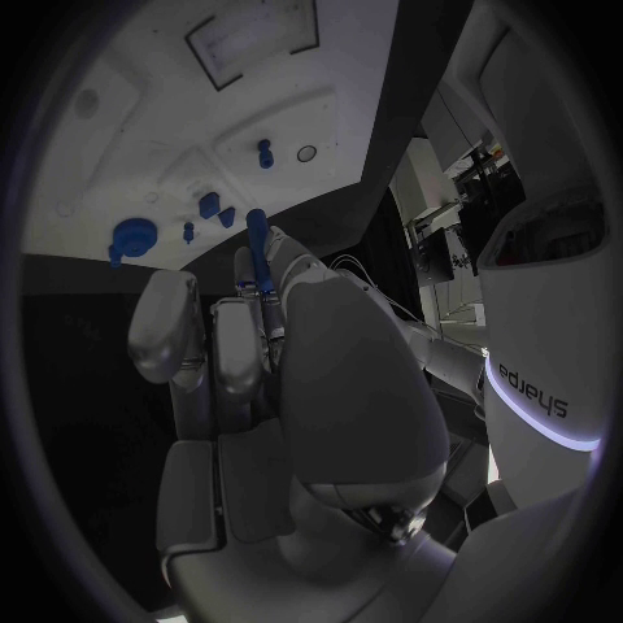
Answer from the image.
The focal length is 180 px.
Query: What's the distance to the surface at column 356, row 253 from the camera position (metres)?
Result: 1.339 metres
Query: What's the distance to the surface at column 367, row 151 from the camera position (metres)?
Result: 0.195 metres
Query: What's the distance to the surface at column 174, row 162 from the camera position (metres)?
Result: 0.109 metres
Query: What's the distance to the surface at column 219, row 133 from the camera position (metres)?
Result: 0.109 metres
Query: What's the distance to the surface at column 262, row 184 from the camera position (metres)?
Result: 0.194 metres
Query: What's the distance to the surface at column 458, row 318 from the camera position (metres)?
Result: 2.673 metres
